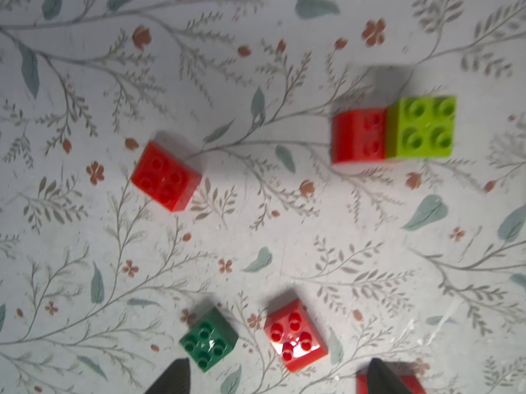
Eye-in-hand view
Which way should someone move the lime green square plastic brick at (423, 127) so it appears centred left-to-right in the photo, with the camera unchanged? Left
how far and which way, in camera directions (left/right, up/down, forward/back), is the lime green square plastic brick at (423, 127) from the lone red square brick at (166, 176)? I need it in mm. Right 164mm, then up 19mm, then back 38mm
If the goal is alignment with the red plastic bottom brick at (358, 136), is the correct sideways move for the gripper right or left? Right
